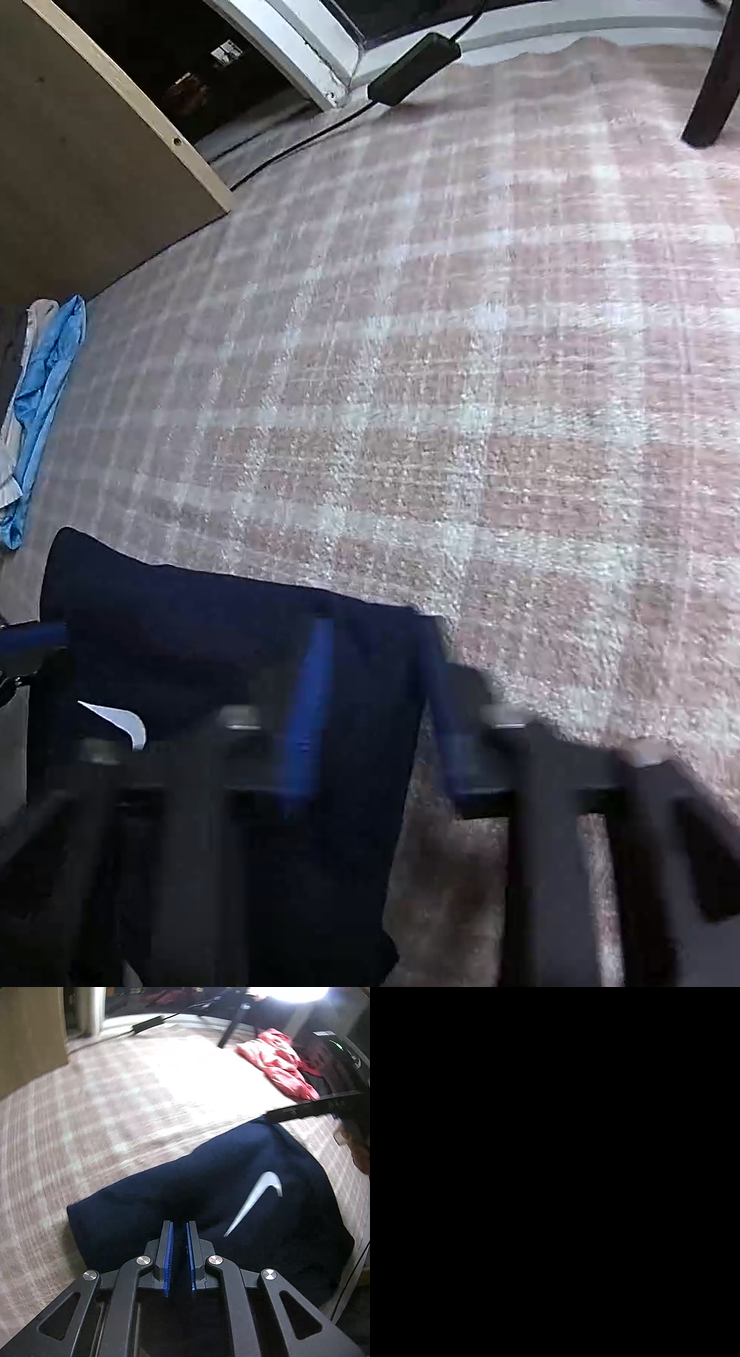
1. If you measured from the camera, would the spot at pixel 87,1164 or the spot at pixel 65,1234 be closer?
spot at pixel 65,1234
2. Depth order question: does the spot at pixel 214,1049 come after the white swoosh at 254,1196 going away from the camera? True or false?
True
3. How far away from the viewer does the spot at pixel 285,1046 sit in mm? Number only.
278
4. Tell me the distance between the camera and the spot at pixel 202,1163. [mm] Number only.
137
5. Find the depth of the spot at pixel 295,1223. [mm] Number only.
132
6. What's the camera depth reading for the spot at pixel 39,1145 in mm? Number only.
136
